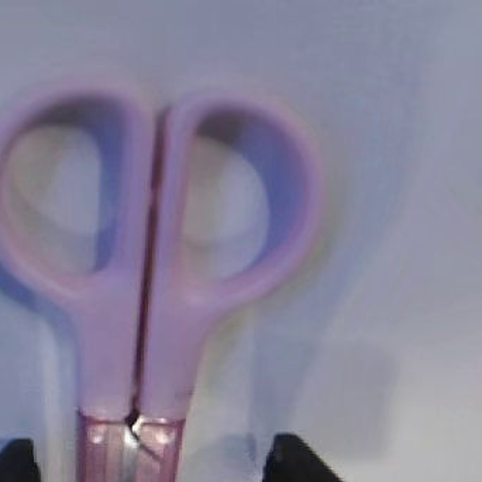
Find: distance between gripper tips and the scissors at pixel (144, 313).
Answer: approx. 2.7 cm
